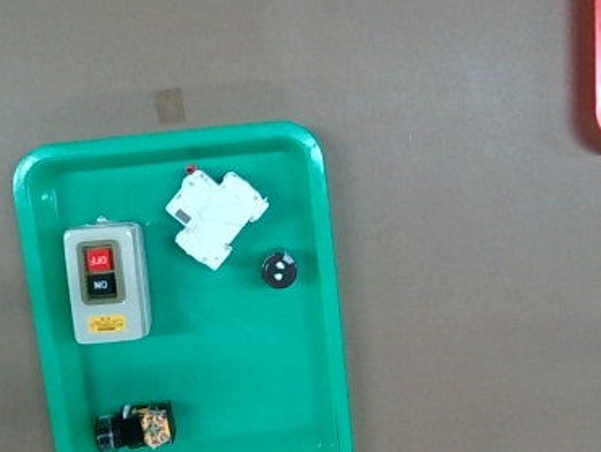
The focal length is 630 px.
camera range to the surface at column 561, row 384: 0.60 meters
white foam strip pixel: not visible
camera range to the green tray at column 256, row 388: 0.58 meters
